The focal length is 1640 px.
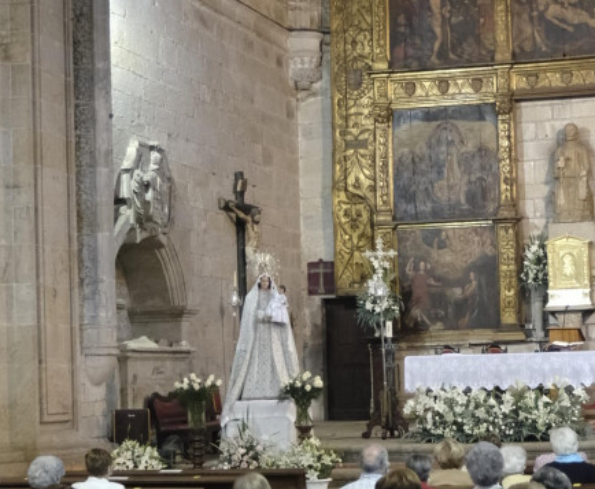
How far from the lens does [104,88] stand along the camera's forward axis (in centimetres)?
1820

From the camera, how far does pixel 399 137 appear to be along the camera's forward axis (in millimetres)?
25249

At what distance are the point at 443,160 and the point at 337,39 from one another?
259cm

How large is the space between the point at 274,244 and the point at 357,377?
2.42m

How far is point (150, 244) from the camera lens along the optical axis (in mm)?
20507

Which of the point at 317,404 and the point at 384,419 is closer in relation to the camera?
the point at 384,419

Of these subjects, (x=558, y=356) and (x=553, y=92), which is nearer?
(x=558, y=356)

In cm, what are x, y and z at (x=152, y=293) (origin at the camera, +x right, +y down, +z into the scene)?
(-183, 62, 2100)

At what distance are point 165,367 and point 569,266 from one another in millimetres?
6567

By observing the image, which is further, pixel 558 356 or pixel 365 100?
pixel 365 100

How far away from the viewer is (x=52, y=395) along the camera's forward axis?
643 inches

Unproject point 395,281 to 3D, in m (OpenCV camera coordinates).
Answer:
(1.48, 0.56, 24.78)

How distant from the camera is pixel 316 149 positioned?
2622cm

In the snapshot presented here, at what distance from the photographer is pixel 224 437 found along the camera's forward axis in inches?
619

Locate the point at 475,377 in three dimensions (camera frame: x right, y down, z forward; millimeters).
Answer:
(2014, 1510, 18594)

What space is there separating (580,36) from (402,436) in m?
8.02

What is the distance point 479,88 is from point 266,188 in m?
3.59

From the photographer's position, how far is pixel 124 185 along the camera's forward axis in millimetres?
19490

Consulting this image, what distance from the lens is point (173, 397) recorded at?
19.5 metres

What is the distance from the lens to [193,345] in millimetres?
21548

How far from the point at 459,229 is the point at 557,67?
2.85m
